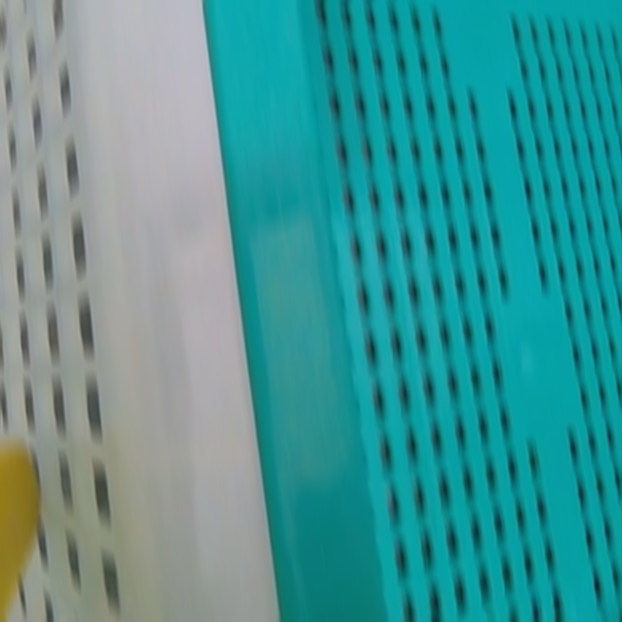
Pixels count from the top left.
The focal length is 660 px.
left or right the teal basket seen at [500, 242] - right
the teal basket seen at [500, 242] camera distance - 22.4 cm
